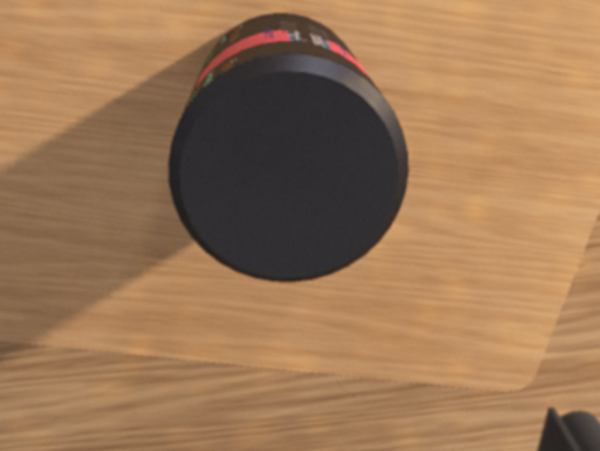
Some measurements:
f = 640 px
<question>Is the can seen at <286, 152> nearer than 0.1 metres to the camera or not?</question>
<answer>No.</answer>
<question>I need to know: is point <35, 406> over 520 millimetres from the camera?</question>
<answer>No.</answer>
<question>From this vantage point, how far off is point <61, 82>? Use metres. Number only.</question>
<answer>0.285</answer>
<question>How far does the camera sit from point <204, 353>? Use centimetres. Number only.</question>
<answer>35.0</answer>
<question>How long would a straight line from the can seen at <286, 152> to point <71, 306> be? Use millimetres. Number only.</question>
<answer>196</answer>
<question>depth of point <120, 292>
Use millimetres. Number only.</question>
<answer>331</answer>
